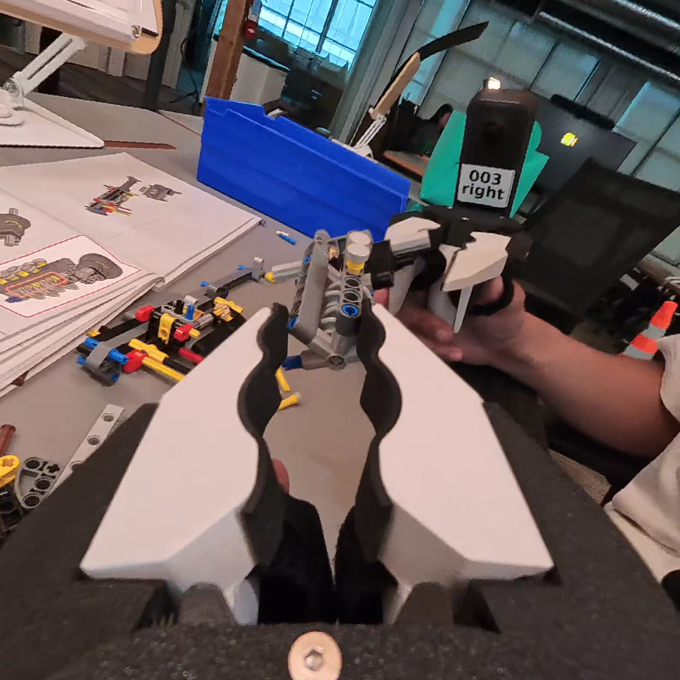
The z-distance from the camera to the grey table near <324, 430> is 281 mm.
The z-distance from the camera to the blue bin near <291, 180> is 571 mm.
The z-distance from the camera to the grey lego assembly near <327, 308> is 147 mm.
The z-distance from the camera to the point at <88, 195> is 406 mm.
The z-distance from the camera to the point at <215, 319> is 323 mm.
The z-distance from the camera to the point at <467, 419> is 92 mm.
